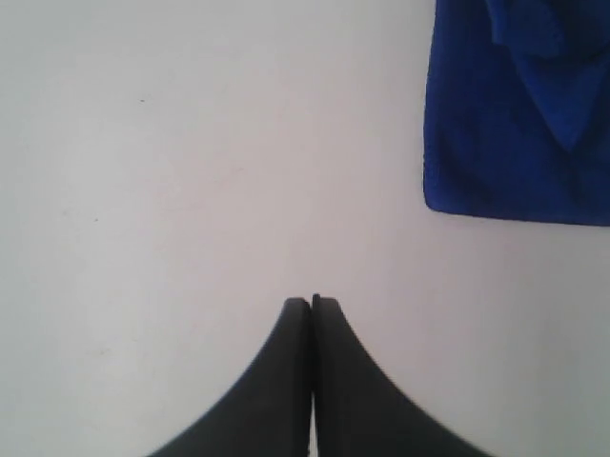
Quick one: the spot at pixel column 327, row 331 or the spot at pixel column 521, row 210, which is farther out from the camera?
the spot at pixel column 521, row 210
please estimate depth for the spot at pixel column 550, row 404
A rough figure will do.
about 304 mm
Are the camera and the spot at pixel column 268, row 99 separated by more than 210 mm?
yes
